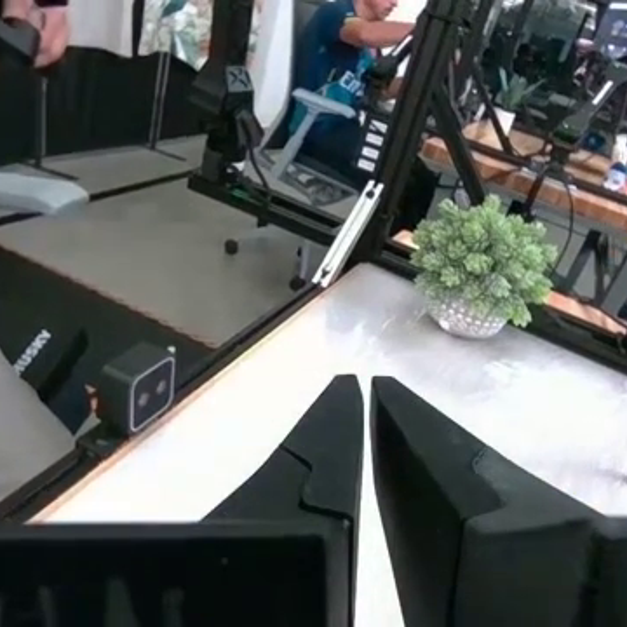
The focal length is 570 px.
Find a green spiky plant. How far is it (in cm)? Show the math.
Pixel: (483, 258)
Endpoints: (415, 232), (548, 274)
Apparent size = sqrt((548 - 415)^2 + (274 - 232)^2) = 139 px
Actual size ≈ 14.3 cm
Distance = focal length * actual size / apparent size = 570 * 14.3 / 139 = 58.6 cm
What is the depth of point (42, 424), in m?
0.606
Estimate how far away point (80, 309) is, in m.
2.102
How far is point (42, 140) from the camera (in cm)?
318.0
